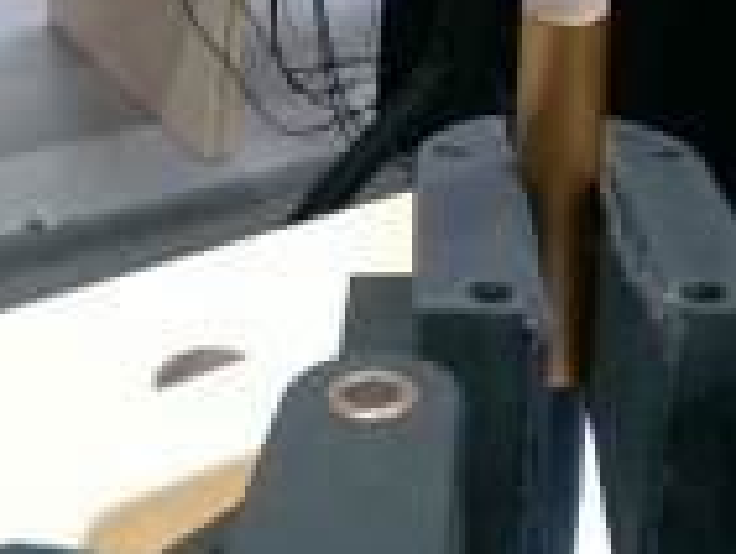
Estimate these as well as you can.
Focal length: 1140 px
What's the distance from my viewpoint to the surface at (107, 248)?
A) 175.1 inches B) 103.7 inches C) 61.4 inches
C
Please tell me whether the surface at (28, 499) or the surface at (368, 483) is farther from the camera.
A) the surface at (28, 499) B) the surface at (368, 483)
A
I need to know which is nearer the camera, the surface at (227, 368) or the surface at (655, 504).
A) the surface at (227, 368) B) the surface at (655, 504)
B
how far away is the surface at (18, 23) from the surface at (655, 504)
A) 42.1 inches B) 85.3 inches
B
